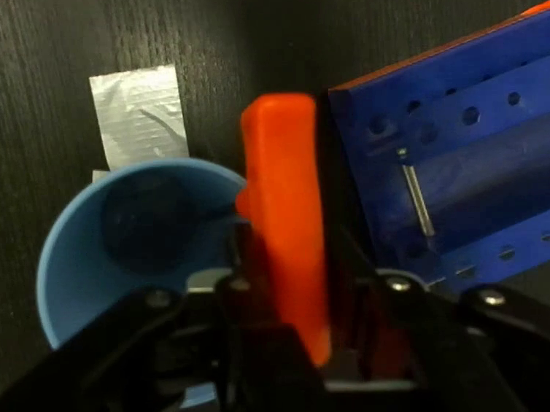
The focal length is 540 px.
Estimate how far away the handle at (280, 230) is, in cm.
14.7
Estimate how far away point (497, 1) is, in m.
0.311
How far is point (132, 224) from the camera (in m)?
0.306
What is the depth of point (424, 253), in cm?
30.9
